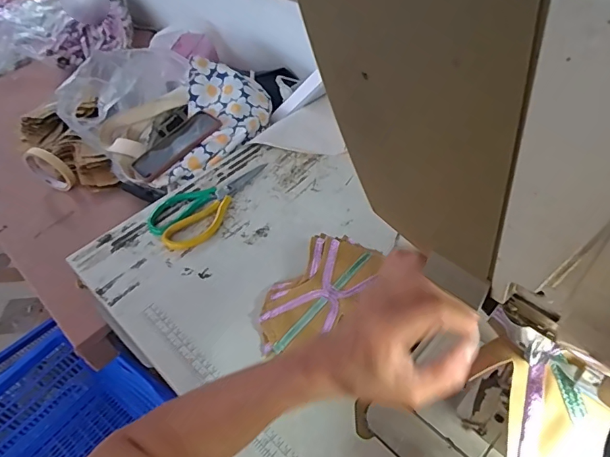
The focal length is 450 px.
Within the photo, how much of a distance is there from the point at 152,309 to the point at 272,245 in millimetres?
166

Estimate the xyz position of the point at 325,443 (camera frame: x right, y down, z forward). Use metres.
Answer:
(0.020, 0.208, 0.432)

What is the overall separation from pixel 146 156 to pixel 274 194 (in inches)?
10.69

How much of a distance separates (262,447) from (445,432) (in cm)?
17.4

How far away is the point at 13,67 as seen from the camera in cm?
119.0

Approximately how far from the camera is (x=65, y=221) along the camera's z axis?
2.659 ft

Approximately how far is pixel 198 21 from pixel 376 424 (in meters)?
1.038

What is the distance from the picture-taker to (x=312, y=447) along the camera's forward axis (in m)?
0.430

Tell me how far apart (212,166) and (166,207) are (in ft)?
0.361

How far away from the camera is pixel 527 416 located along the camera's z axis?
0.852 feet

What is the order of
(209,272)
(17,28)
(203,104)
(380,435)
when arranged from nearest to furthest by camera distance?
(380,435) → (209,272) → (203,104) → (17,28)

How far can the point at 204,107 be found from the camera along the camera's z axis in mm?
813

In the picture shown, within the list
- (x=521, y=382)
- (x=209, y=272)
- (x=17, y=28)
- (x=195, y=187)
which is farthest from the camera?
(x=17, y=28)

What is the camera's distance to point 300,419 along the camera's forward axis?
45.1 cm

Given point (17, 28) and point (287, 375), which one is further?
point (17, 28)

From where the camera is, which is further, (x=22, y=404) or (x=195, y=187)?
(x=22, y=404)

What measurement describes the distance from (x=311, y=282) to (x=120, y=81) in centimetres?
55.8

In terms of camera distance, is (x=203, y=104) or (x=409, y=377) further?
(x=203, y=104)

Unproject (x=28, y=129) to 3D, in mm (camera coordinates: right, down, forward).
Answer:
(-566, -203, 965)

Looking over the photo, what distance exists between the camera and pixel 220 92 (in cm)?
81.7

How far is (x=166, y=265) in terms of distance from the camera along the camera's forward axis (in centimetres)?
59.7

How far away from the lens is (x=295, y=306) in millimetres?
513

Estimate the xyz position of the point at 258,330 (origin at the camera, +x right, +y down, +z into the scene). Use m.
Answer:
(-0.052, 0.116, 0.515)
